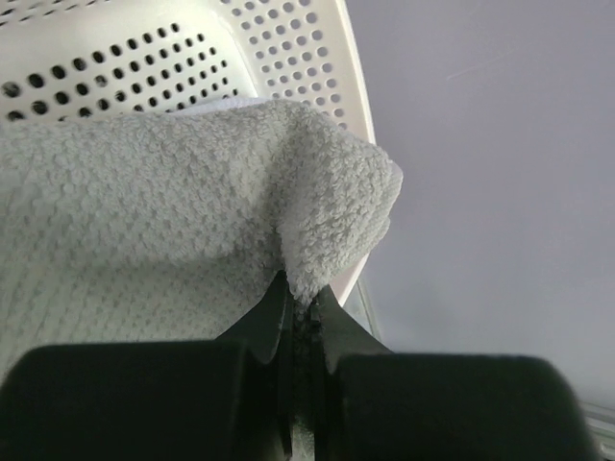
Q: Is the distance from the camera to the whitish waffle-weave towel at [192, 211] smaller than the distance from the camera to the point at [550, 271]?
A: Yes.
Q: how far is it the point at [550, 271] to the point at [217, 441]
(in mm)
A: 423 millimetres.
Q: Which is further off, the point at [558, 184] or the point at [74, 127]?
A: The point at [558, 184].
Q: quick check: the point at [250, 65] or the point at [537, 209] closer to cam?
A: The point at [250, 65].
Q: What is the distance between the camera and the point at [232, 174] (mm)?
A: 140 millimetres.
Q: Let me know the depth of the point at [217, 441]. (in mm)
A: 30 millimetres.
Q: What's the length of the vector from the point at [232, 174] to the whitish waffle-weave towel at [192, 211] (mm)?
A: 21 millimetres.
